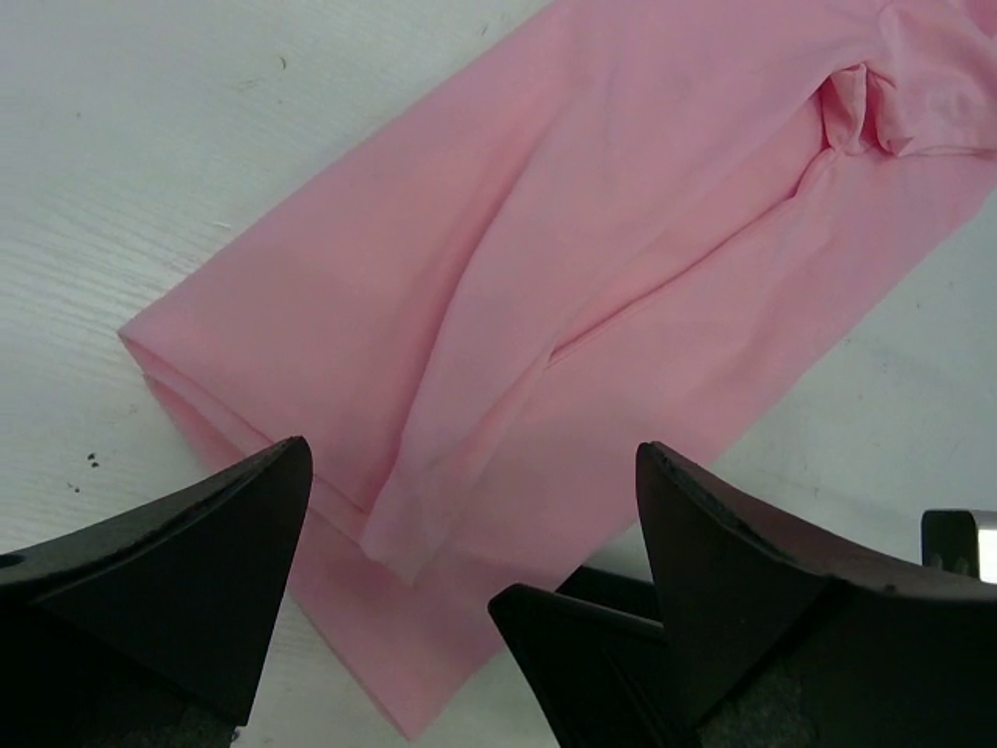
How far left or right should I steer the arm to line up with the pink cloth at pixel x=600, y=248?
5.3 centimeters to the right
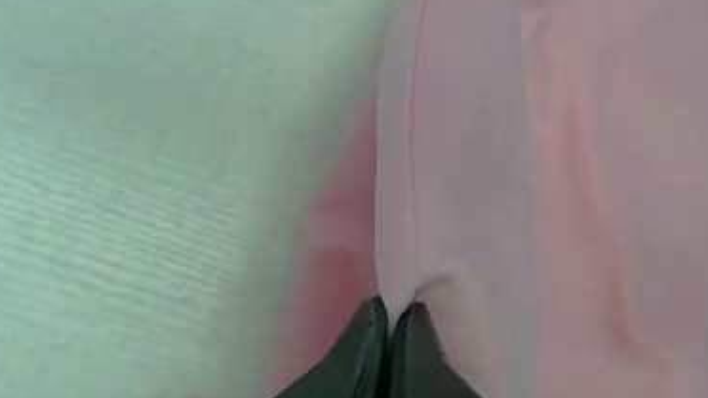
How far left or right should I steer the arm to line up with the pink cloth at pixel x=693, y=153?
11.5 centimeters to the right
